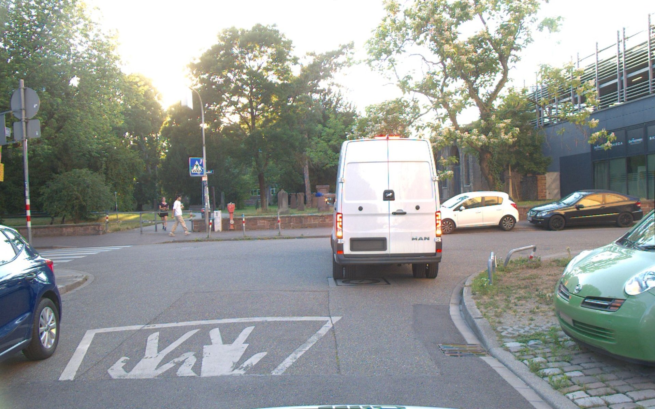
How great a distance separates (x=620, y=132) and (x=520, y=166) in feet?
20.2

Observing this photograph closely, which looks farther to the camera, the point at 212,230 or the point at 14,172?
the point at 14,172

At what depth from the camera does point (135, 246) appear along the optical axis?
21.4 m

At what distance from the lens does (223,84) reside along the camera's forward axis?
41.1 metres

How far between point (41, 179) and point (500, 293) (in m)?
27.2

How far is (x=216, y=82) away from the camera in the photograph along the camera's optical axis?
1610 inches

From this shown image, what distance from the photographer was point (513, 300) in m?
7.75

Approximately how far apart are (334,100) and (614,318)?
6435 cm

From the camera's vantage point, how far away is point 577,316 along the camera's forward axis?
5.22 m

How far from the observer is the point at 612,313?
15.6ft

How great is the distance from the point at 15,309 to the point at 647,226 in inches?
247

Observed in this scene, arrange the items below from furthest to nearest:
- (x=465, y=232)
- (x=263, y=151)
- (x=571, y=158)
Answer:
(x=263, y=151) → (x=571, y=158) → (x=465, y=232)

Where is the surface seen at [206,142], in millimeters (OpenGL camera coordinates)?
(-9577, 4213, -41785)

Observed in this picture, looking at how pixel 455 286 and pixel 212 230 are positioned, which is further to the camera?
pixel 212 230

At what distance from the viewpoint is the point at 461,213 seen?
22167mm

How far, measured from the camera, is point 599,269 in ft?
17.0

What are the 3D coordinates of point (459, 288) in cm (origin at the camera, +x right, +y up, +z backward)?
(221, -146, -961)

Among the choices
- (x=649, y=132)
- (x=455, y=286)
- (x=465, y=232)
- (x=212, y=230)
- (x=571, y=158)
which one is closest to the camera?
(x=455, y=286)

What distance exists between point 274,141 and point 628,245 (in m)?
36.3

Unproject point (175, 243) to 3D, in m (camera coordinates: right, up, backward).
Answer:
(-6.22, -1.59, -21.79)

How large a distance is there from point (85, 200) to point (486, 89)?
21300mm

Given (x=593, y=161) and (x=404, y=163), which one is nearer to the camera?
(x=404, y=163)

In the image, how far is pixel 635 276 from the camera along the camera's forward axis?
4776mm
